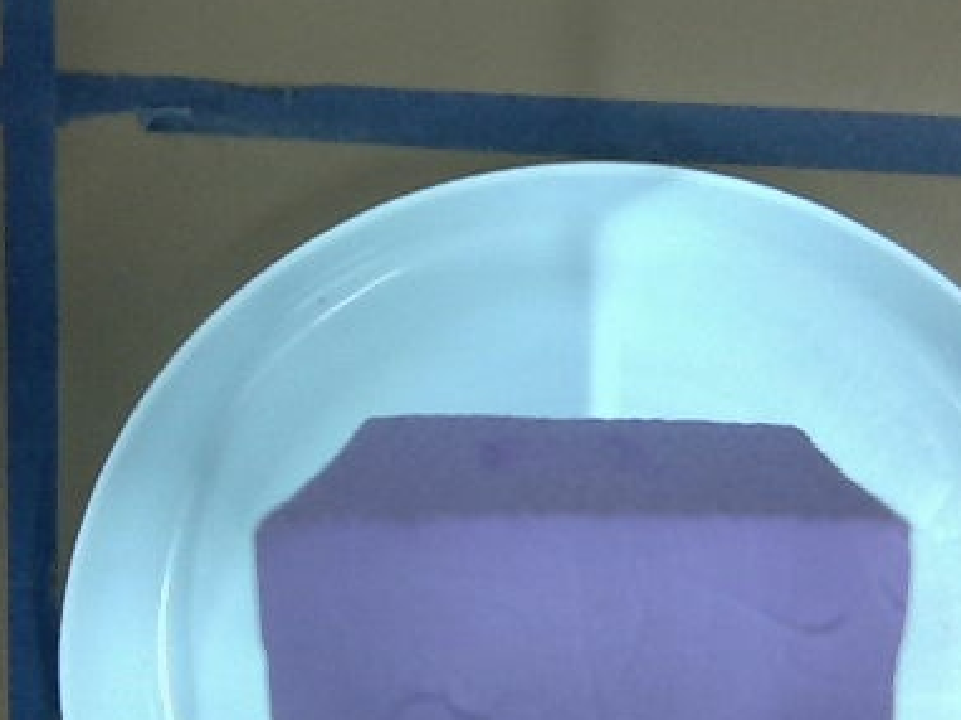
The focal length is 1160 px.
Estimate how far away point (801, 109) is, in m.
0.199
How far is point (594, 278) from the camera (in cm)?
20.2
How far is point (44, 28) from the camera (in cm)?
20.6
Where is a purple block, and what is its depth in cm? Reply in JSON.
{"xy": [584, 653], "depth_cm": 10.2}
